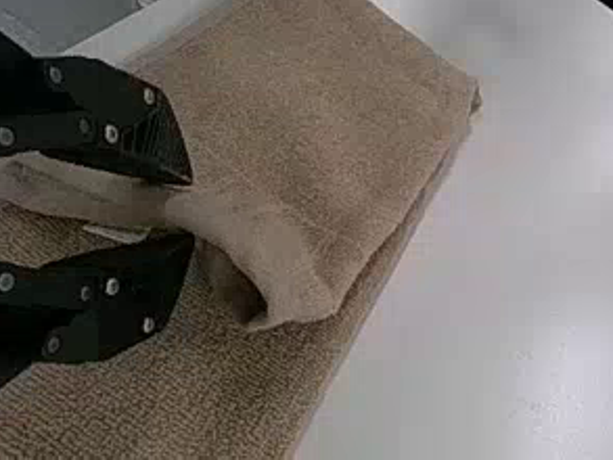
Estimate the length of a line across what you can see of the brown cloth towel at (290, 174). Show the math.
Physical size ~ 17.1 cm
Opposite edges: (136, 61), (382, 242)
Size in the image = sqrt((382 - 136)**2 + (242 - 61)**2) = 305 px
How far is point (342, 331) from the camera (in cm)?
22.3
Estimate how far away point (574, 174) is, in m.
0.366
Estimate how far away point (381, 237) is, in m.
0.250
